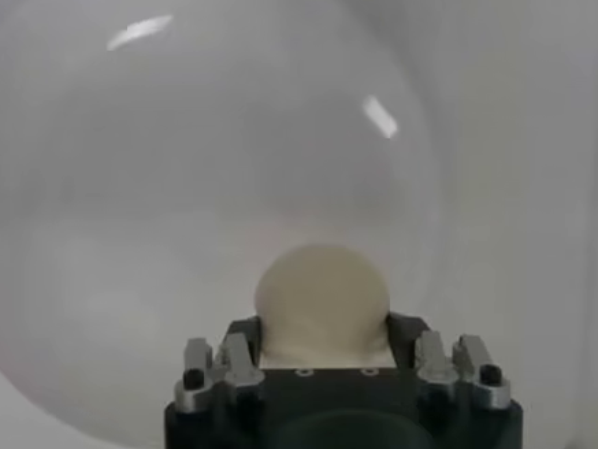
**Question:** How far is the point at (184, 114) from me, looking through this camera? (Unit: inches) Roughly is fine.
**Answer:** The camera is 12 inches from the point at (184, 114).

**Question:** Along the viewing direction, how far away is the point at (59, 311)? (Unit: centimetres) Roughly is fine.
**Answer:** 29 centimetres, roughly.

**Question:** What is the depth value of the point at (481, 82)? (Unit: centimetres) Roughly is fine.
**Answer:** It's roughly 37 centimetres from the lens.

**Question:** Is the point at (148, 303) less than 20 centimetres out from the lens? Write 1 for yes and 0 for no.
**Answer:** 0

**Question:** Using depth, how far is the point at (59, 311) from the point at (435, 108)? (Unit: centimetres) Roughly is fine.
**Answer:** That's roughly 31 centimetres.

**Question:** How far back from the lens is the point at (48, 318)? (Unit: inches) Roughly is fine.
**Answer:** Close to 11 inches.

